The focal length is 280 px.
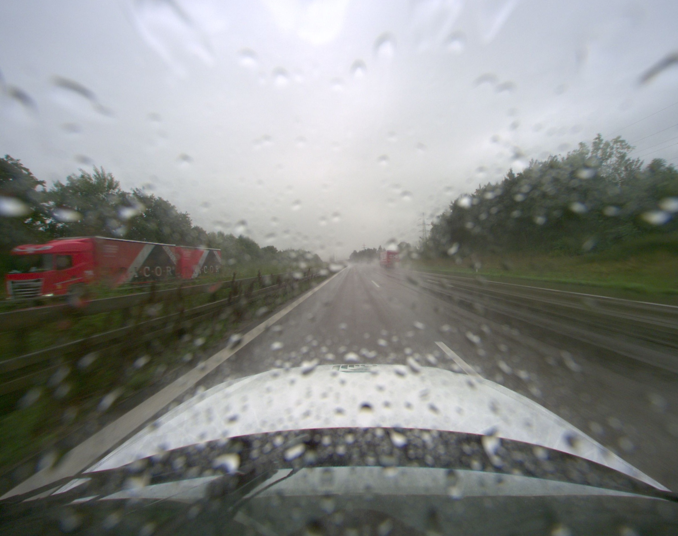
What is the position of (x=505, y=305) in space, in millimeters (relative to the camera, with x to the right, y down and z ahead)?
(5565, 1227, 8953)

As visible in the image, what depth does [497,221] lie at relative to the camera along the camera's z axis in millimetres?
33533

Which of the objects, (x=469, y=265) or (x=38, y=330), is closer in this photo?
(x=38, y=330)

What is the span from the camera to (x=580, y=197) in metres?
24.5

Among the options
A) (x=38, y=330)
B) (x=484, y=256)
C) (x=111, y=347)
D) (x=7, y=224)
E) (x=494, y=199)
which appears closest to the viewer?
(x=111, y=347)

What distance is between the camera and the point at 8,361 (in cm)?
290

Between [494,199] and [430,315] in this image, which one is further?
[494,199]

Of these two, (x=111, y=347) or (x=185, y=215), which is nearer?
(x=111, y=347)

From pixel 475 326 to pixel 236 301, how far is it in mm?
5985

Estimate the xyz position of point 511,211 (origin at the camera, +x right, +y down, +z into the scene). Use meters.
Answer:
(21.74, -7.01, 33.45)

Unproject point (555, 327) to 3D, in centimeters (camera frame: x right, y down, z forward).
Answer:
(486, 131, 598)

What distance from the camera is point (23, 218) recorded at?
25.5 metres

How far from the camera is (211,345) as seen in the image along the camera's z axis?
5302 millimetres

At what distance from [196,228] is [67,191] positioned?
1121 inches

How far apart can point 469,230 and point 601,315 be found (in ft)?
138

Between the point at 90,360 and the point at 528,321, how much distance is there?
7991 millimetres

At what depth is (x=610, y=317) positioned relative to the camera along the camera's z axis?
22.6 feet

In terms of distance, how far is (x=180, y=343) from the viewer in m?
5.23

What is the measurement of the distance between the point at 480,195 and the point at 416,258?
59.9 ft

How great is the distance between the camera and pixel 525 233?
30529mm

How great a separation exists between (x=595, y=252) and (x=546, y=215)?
24.0ft

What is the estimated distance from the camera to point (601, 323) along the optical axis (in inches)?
240

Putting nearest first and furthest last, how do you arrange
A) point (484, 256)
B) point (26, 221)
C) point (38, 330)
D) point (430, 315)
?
point (38, 330), point (430, 315), point (26, 221), point (484, 256)
